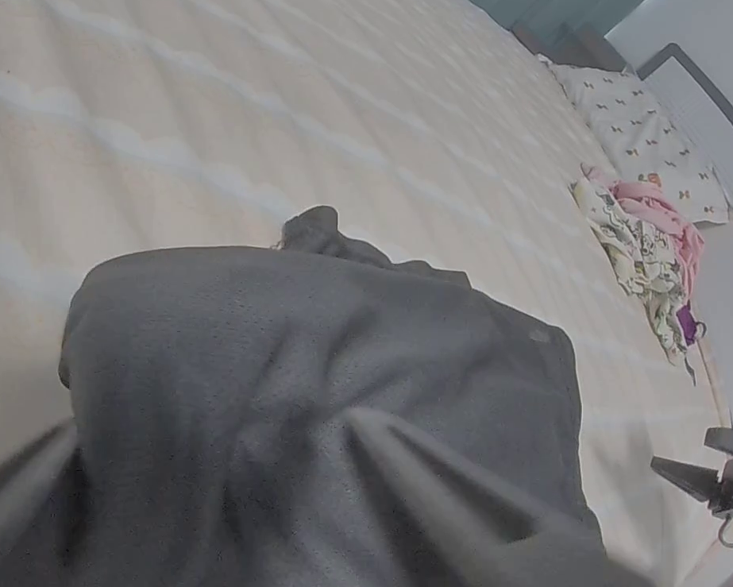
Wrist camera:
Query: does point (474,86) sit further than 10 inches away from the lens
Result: Yes
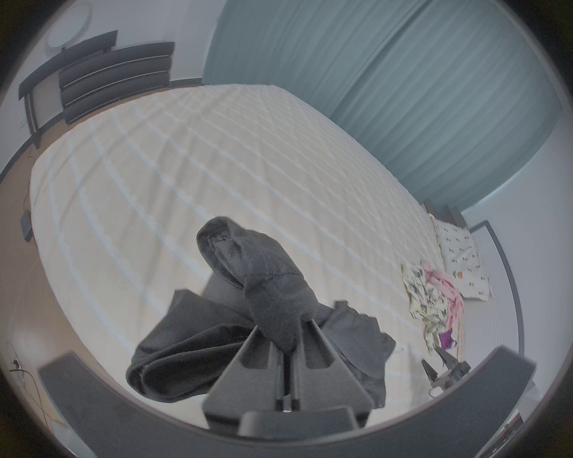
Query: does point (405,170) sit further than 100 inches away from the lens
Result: No
